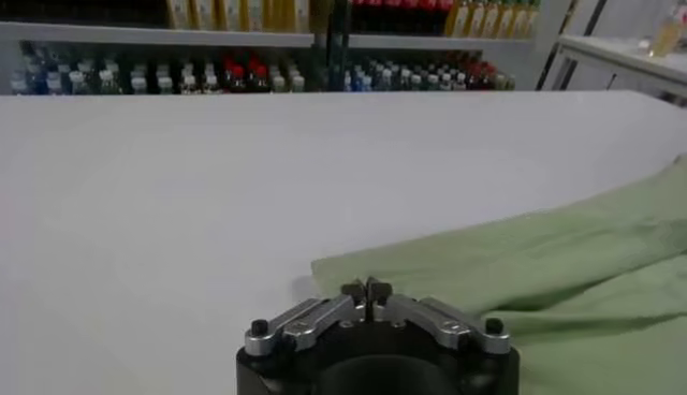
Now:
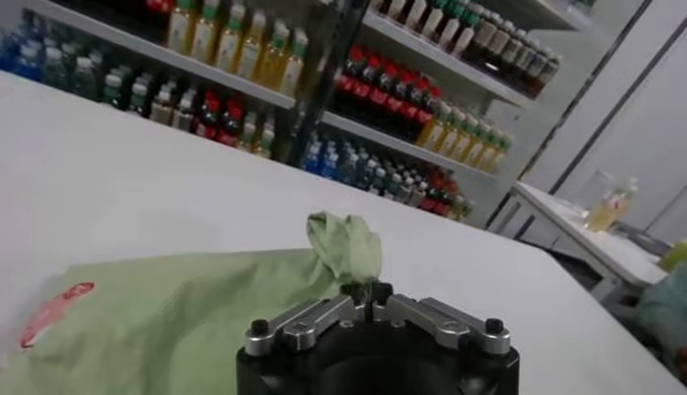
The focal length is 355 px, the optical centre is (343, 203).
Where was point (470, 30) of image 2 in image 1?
out of view
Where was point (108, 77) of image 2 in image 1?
[133, 82]
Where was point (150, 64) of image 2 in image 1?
[162, 55]
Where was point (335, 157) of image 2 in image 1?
[368, 80]
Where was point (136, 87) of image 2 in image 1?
[161, 81]
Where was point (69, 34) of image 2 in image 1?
[74, 53]
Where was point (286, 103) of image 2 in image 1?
[305, 42]
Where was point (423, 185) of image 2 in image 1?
[461, 76]
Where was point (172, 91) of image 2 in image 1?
[193, 73]
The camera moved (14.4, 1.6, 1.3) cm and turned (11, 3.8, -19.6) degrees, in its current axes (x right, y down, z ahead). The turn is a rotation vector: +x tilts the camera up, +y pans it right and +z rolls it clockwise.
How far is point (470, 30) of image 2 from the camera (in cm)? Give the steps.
Match in image 1: out of view, so can't triangulate
Estimated depth ≈ 126.8 cm
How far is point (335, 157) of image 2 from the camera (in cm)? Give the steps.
Match in image 1: (368, 80)
Lens distortion: small
Without the rotation = (368, 80) rotated by (-11, -3.8, 19.6) degrees = (371, 162)
Disparity in x = 371 - 335 = 36 px
Pixels from centre = 371 - 343 = 28 px
Depth = (focal length * move right - pixels from centre * move ahead) / disparity = (355 * 14.4 - 28 * 1.3) / 36 = (5112 - 36.4) / 36 = 5075.6 / 36 = 141.0 cm
